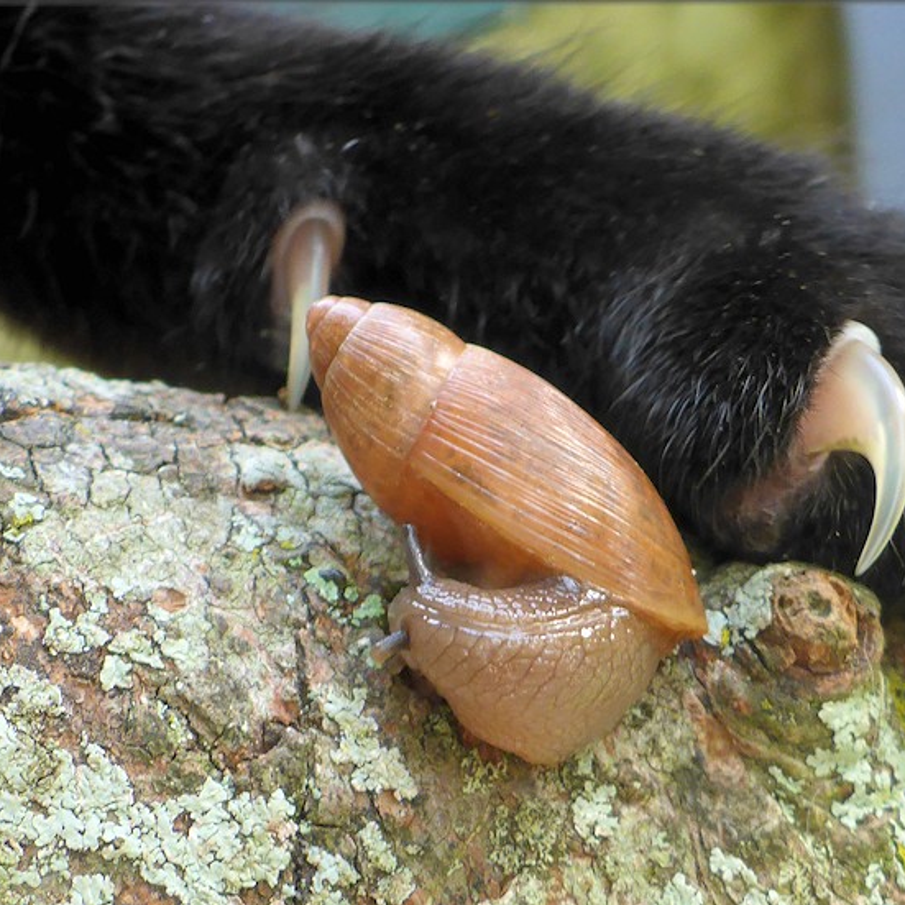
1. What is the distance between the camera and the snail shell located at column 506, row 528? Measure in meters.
0.128 metres
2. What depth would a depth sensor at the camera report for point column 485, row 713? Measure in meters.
0.126 metres
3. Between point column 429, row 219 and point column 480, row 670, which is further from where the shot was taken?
point column 429, row 219
